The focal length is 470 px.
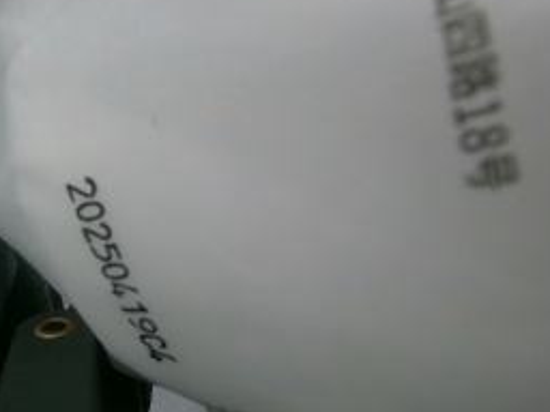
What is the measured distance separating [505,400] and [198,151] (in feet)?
0.148

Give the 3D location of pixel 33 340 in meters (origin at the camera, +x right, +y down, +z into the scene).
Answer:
(-0.043, 0.024, 0.077)

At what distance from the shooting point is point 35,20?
0.060 m

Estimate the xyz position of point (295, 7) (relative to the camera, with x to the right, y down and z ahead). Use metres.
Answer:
(0.002, -0.021, 0.051)

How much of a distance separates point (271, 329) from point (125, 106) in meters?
0.034

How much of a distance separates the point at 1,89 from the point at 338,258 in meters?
0.052

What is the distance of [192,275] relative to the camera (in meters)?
0.061

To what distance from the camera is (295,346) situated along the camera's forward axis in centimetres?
6.1

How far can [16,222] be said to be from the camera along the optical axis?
6.6cm

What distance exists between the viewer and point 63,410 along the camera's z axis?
64mm

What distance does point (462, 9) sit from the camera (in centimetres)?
4.8

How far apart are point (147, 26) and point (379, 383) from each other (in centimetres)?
5.2

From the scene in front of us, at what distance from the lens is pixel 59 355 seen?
75mm

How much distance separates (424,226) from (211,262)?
0.025 metres

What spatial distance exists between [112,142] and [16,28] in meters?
0.022

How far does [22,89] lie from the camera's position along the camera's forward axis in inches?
2.40

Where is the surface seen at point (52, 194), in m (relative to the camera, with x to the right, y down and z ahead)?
(-0.031, -0.002, 0.063)

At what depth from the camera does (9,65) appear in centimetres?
6.1
